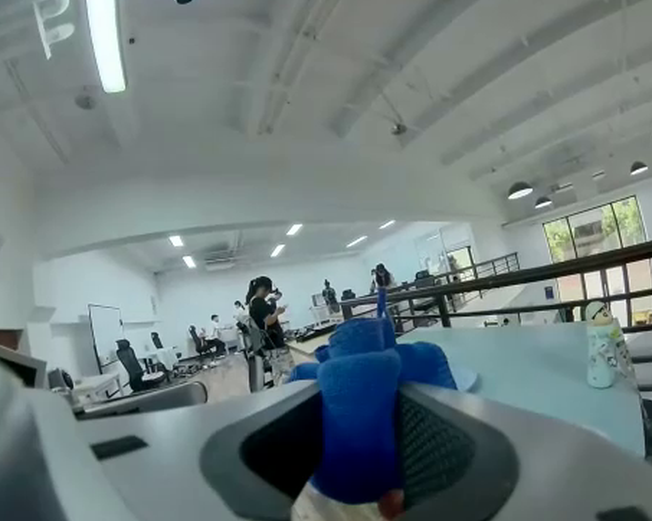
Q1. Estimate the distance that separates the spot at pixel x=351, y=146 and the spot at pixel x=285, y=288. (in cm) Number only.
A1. 428

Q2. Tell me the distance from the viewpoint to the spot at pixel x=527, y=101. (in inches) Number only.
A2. 98

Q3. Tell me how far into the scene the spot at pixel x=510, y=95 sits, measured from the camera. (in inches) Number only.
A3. 97

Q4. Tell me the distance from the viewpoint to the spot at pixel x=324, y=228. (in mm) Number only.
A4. 6541

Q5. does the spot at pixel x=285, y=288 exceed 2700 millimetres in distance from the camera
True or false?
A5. True.

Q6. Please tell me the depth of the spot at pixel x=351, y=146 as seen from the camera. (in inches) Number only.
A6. 143

